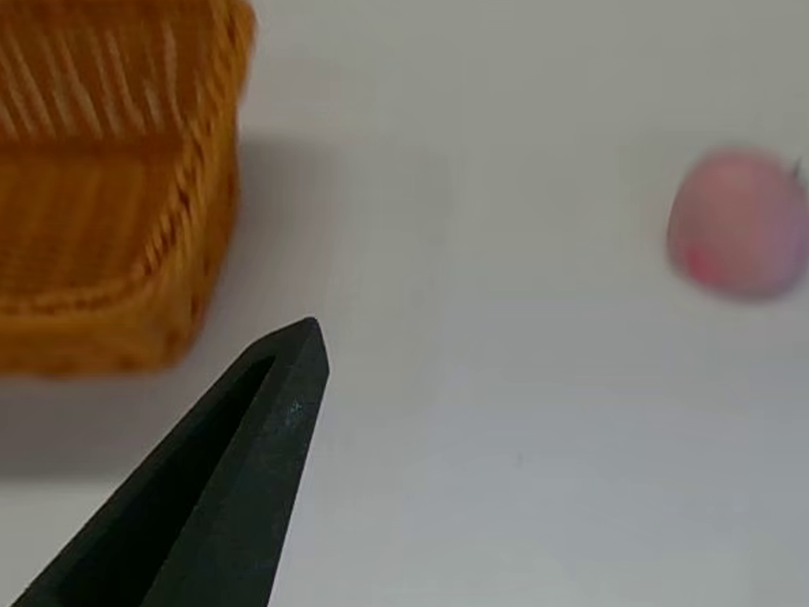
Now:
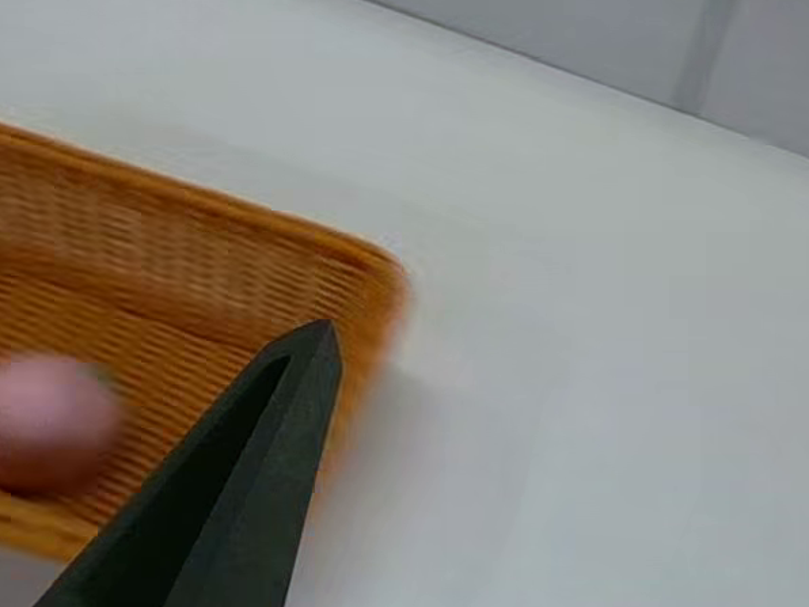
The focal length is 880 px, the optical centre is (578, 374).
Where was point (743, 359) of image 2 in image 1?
[652, 21]
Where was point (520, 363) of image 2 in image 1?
[422, 90]
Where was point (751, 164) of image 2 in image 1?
out of view
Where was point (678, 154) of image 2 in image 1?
out of view
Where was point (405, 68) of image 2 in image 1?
out of view
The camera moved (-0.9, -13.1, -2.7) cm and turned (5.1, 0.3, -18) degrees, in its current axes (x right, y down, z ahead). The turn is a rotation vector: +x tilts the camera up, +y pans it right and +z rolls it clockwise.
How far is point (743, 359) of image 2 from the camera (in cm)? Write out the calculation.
Same point in image 1: (652, 21)
Lens distortion: small
Corrected for the turn = (652, 21) rotated by (-5.1, -0.3, 18) degrees = (736, 146)
Shift in y = 146 - 359 = -213 px
Pixels from centre = 146 - 374 = -228 px
Depth = (focal length · move down - pixels from centre · move ahead) / shift = (880 · (-13.1) - (-228) · (-2.7)) / (-213) = (-11528 - 615.6) / (-213) = -12143.6 / (-213) = 57.0 cm
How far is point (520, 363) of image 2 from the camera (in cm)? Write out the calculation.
Same point in image 1: (422, 90)
Lens distortion: small
Corrected for the turn = (422, 90) rotated by (-5.1, -0.3, 18) degrees = (502, 139)
Shift in y = 139 - 363 = -224 px
Pixels from centre = 139 - 374 = -235 px
Depth = (focal length · move down - pixels from centre · move ahead) / shift = (880 · (-13.1) - (-235) · (-2.7)) / (-224) = (-11528 - 634.5) / (-224) = -12162.5 / (-224) = 54.3 cm
